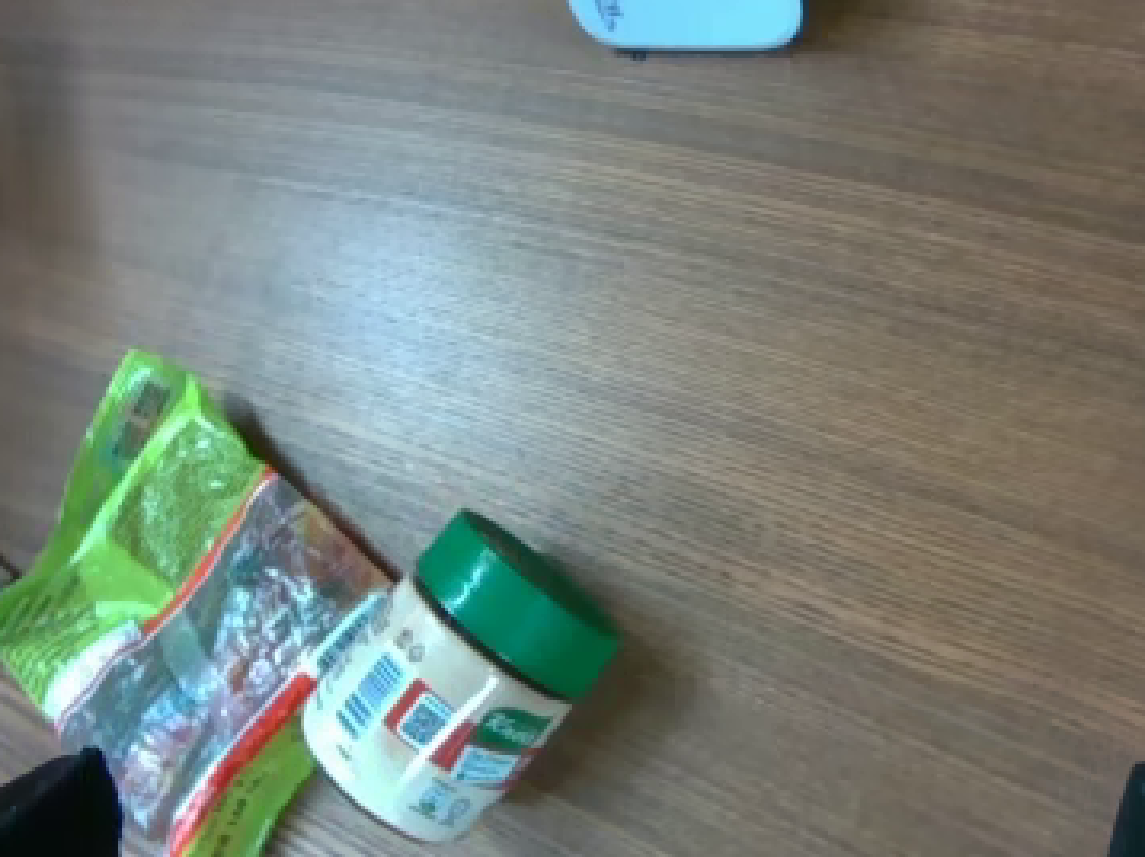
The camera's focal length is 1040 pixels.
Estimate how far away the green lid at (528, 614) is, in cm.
31.0
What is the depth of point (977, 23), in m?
0.370
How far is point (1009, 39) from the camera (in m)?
0.365
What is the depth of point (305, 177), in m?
0.447
